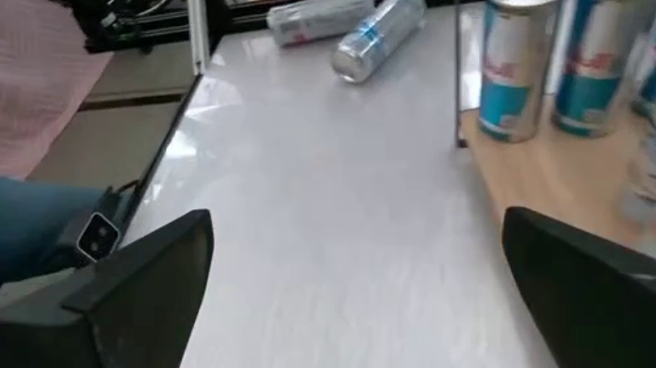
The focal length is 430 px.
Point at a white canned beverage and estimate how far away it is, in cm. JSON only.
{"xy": [324, 17], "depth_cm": 61.3}
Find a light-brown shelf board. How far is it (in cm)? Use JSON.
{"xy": [555, 174], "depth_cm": 34.7}
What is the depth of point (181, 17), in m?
0.759
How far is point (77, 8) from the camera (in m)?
0.720
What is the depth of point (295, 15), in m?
0.619
